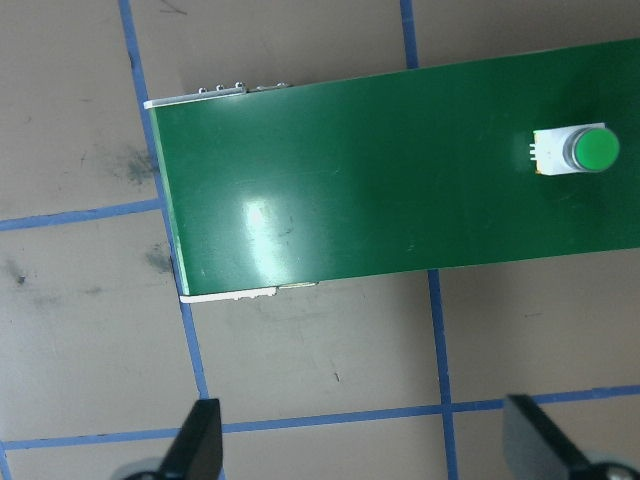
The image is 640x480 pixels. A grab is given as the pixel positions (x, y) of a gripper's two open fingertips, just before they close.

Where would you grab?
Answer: [[569, 187], [572, 109]]

